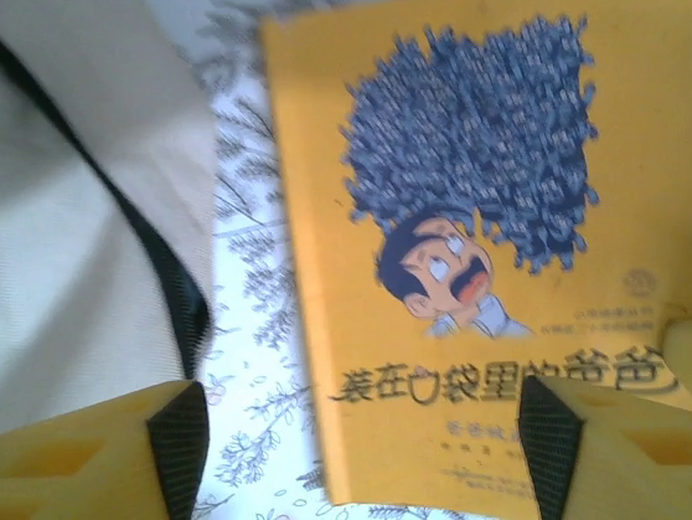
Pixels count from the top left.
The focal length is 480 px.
Compute the distance along the gripper's forward axis from the finger tips to the yellow book @ (x=487, y=135). Measure in centimeters. A rough figure will do. Write numbers in words.
Ten centimetres

From the jaws, how far left or right is the yellow book @ (x=487, y=135)? Measure in centimeters. A rough figure will do. Write numbers in words.
Right four centimetres

To get the yellow book @ (x=487, y=135) straight ahead of the gripper, up or down in its camera view?
Up

